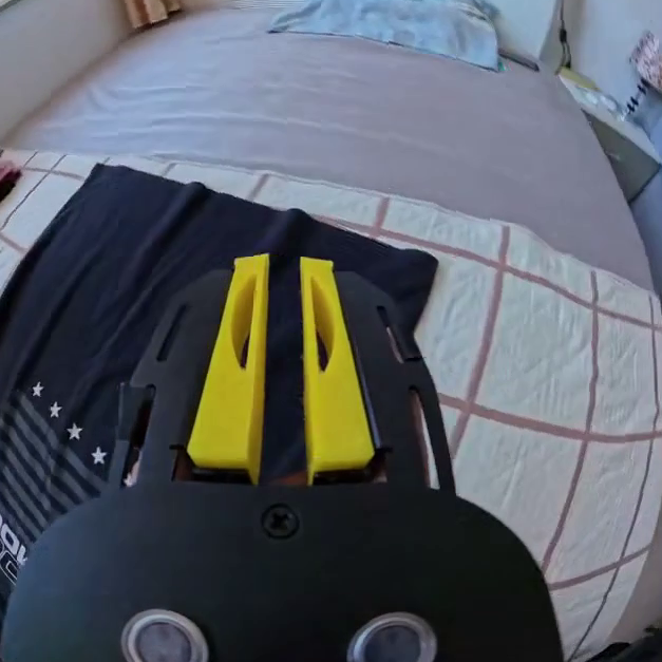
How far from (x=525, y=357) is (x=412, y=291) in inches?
6.41

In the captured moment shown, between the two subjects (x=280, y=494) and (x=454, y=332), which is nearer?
(x=280, y=494)

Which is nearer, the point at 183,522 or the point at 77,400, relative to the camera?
the point at 183,522

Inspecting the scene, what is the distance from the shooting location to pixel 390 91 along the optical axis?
1.729ft

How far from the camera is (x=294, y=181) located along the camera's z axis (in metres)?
0.41

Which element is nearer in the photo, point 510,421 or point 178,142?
point 510,421

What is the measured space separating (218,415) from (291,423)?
235 millimetres

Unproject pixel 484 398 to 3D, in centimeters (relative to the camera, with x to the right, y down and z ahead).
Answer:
(17.0, 7.6, 30.4)

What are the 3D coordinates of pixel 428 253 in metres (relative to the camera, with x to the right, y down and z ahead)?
(0.126, -0.095, 0.360)

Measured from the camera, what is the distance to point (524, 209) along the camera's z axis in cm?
40.7

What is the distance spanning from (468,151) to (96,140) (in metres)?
0.83

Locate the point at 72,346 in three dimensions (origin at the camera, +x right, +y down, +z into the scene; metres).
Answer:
(-0.339, 0.031, 0.295)

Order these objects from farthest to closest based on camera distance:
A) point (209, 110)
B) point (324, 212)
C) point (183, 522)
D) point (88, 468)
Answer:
point (209, 110) > point (324, 212) > point (88, 468) > point (183, 522)

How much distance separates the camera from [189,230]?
0.36m

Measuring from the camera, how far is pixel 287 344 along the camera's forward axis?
31.4 cm

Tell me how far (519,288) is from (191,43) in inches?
51.55

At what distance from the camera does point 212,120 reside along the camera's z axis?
0.47m

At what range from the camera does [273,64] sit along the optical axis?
22.68 inches

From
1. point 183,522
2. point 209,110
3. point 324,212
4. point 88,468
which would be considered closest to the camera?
point 183,522

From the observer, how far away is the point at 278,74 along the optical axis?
550 mm

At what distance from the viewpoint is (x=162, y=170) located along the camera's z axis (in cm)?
40.8

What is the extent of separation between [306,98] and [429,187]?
0.35m

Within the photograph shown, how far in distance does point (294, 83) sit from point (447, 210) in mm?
487
